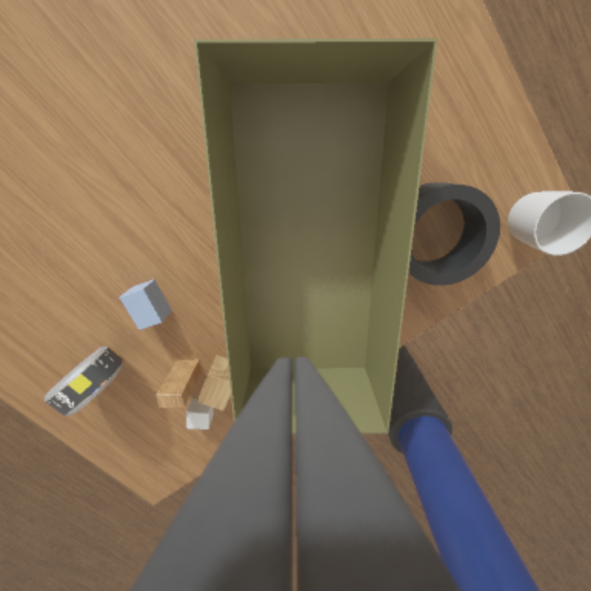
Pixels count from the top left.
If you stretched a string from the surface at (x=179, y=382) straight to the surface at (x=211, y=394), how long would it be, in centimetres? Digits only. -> 4.2
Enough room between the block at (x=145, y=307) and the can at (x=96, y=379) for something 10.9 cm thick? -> No.
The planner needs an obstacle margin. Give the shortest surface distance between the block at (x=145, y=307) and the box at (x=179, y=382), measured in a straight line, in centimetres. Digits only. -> 6.8
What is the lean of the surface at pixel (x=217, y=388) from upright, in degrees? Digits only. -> 89
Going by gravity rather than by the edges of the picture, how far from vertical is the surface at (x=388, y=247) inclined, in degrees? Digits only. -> 0
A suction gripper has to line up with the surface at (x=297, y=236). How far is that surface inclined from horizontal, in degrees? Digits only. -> 0
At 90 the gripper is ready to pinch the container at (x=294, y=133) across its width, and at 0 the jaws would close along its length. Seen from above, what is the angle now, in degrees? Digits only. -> 90
